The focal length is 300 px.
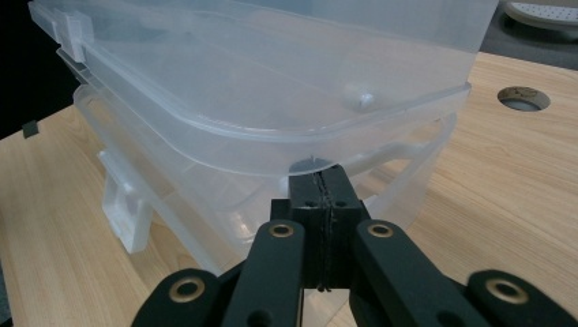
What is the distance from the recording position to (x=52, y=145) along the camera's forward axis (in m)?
0.42

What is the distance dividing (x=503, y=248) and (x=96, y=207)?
0.39 metres

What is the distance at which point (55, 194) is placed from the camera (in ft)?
1.14

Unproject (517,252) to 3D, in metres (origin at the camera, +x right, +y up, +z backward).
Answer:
(0.173, -0.068, -0.222)

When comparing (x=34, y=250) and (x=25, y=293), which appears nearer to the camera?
(x=25, y=293)

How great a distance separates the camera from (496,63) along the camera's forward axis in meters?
0.40

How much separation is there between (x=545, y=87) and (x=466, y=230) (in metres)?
0.24

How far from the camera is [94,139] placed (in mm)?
416

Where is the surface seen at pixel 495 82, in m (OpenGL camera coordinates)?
(0.259, 0.101, -0.367)

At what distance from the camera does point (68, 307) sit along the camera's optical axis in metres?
0.25

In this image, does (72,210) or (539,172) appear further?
(72,210)

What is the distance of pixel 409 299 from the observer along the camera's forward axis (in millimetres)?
50

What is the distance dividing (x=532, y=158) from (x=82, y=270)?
0.43m

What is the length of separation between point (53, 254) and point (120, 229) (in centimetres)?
12.7

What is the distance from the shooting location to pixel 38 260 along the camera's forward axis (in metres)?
0.28

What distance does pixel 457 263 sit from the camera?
224mm

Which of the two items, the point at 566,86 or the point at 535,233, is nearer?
the point at 535,233
